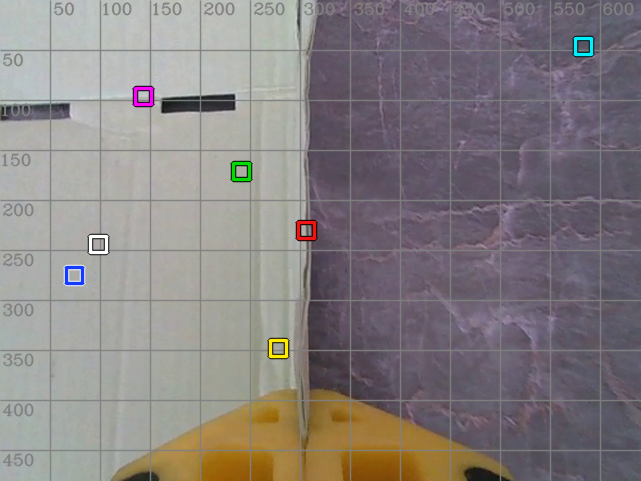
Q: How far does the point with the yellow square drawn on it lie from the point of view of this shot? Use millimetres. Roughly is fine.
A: 129 mm
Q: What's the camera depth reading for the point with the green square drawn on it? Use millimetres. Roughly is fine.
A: 134 mm
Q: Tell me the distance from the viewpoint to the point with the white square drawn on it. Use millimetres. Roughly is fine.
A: 129 mm
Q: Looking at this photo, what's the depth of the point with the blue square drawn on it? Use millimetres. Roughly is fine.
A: 128 mm
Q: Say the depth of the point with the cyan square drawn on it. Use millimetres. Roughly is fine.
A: 148 mm
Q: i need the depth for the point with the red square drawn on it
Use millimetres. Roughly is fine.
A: 135 mm
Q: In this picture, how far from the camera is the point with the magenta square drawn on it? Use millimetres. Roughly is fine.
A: 134 mm
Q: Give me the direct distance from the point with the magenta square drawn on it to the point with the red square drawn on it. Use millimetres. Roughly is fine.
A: 58 mm
